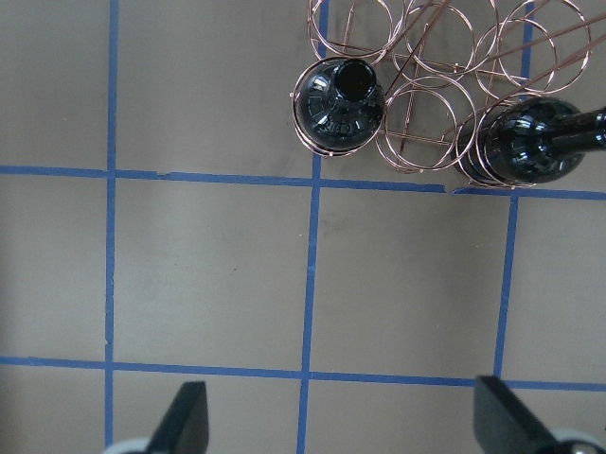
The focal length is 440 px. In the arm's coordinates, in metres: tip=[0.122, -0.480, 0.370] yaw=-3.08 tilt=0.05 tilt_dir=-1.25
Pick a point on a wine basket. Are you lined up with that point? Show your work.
Wine basket: at (440, 89)
Going straight down, the gripper lands at: (320, 261)
Gap right in the picture ≈ 0.142 m
Gap up in the picture ≈ 0.202 m
Picture right, in the arm's axes = (cos(yaw), sin(yaw)) = (cos(-3.08), sin(-3.08)) = (-0.998, -0.062)
Picture up, in the arm's axes = (-sin(yaw), cos(yaw)) = (0.062, -0.998)
Move = gap right × picture right + gap up × picture up = 0.142 × (-0.998, -0.062) + 0.202 × (0.062, -0.998) = (-0.129, -0.210) m
Target = tip + move = (0.122, -0.480) + (-0.129, -0.210) = (-0.007, -0.690) m
Distance to move = √((-0.129)² + (-0.210)²) = 0.246 m
Lined up (within 0.02 m)? 0.246 ≥ 0.02, so no
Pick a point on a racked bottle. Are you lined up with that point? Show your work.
Racked bottle: at (334, 118)
Going straight down, the gripper lands at: (320, 261)
Gap right in the picture ≈ 0.009 m
Gap up in the picture ≈ 0.135 m
Picture right, in the arm's axes = (cos(yaw), sin(yaw)) = (cos(-3.08), sin(-3.08)) = (-0.998, -0.062)
Picture up, in the arm's axes = (-sin(yaw), cos(yaw)) = (0.062, -0.998)
Move = gap right × picture right + gap up × picture up = 0.009 × (-0.998, -0.062) + 0.135 × (0.062, -0.998) = (-0.001, -0.135) m
Target = tip + move = (0.122, -0.480) + (-0.001, -0.135) = (0.121, -0.615) m
Distance to move = √((-0.001)² + (-0.135)²) = 0.135 m
Lined up (within 0.02 m)? 0.135 ≥ 0.02, so no
